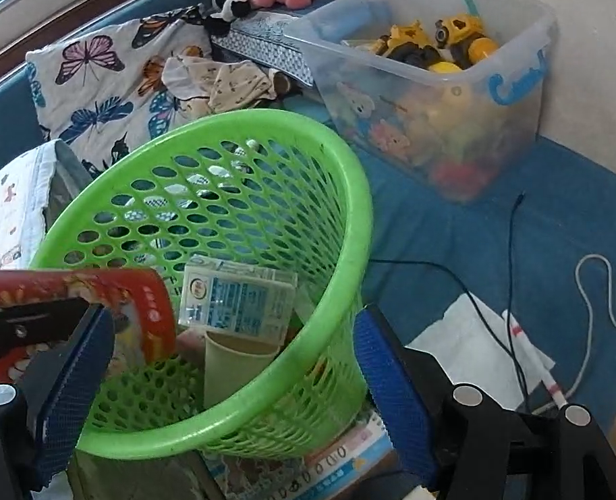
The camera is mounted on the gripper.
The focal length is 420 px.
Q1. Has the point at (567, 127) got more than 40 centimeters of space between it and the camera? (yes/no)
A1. Yes.

